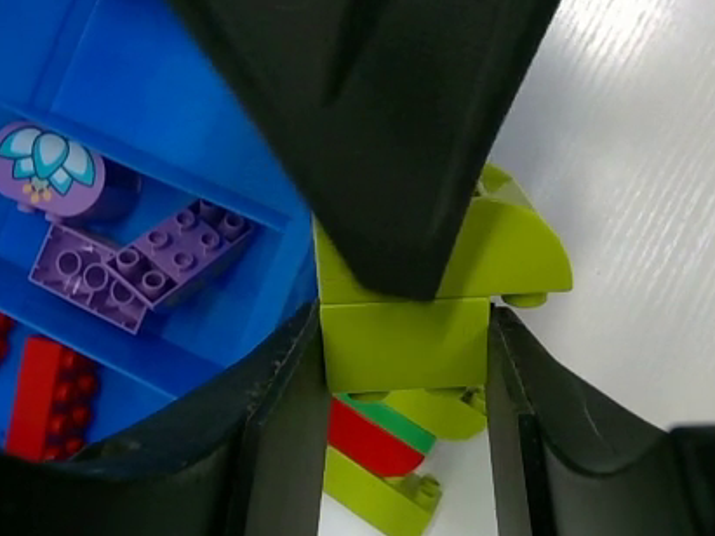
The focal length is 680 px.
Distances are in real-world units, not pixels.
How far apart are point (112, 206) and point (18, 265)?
2.85 inches

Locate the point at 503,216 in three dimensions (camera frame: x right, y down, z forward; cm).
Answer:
(2.6, -0.9, 12.1)

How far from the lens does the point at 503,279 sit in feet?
0.409

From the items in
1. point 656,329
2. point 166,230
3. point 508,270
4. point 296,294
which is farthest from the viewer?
point 166,230

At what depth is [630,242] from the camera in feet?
0.984

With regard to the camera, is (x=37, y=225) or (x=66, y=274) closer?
(x=66, y=274)

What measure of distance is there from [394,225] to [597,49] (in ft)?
0.823

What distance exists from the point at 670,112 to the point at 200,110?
230 millimetres

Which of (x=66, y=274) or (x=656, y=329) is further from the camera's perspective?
(x=66, y=274)

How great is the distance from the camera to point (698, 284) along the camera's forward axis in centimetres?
29.2

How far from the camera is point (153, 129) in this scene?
0.360 metres

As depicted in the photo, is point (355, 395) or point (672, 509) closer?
point (672, 509)

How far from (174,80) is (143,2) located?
0.151 feet

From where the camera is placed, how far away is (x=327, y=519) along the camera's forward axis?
0.339 m

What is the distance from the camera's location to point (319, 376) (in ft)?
0.414

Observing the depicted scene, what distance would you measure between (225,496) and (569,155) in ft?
0.884

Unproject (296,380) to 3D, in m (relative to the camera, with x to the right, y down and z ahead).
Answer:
(-0.009, 0.017, 0.108)

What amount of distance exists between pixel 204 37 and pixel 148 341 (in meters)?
0.281

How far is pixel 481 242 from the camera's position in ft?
0.401

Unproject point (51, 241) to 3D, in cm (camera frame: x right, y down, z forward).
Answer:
(-14.8, -1.4, 35.1)

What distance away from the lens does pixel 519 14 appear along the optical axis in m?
0.079

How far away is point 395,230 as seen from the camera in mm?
99

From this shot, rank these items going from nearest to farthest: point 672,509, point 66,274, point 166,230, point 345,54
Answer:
point 672,509 → point 345,54 → point 166,230 → point 66,274
